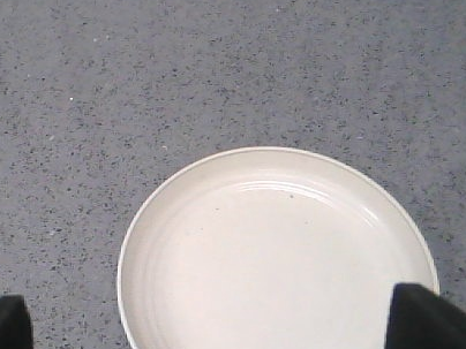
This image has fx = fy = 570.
the white plate left/right of gripper	right
the white plate distance along gripper axis	233 millimetres
